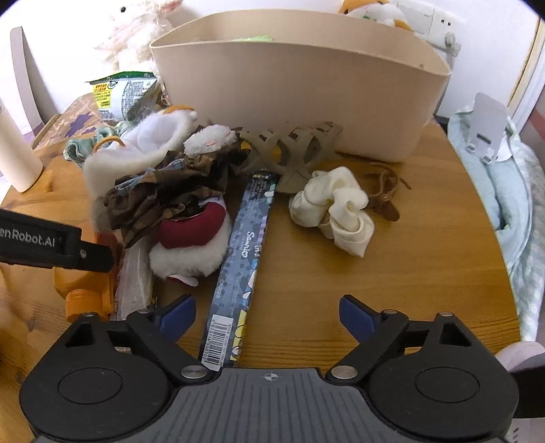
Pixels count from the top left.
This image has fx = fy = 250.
Query: The red-and-white plush at (191, 245) further away than the small brown strap at (383, 190)? Yes or no?
Result: No.
Query: depth from camera for the cream scrunchie at (336, 208)
Report lengths in centimeters.
Result: About 16.3 cm.
Query: The surface at (453, 167) is how far from the camera, in centimeters?
Result: About 24.7 cm.
Query: What's the camera's distance to the long blue Sanrio packet at (244, 248), in centimeters?
Result: About 17.0 cm.
Query: Distance of the long blue Sanrio packet at (244, 248) relative to the small brown strap at (383, 190), in centimeters?
Result: About 12.7 cm.
